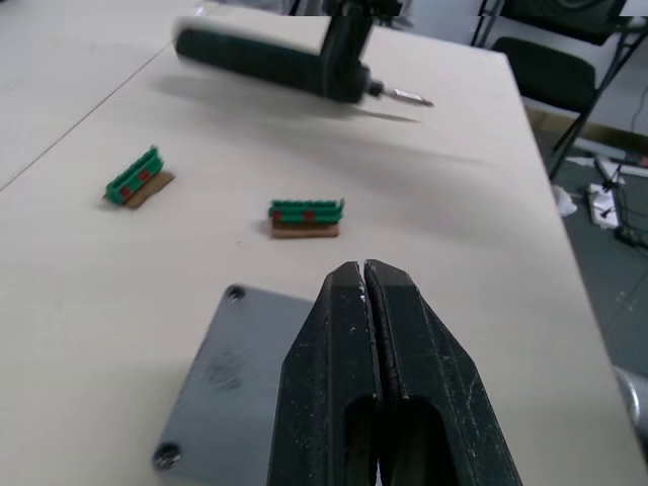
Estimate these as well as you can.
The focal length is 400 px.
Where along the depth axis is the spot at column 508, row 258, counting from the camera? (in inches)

10.7 inches.

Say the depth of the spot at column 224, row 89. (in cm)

37.4 centimeters.

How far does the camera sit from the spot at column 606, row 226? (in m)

1.396 meters.

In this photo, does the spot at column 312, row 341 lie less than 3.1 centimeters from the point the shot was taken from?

Nope.

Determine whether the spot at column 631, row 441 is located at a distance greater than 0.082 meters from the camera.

Yep.

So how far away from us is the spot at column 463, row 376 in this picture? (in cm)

6.2 centimeters.

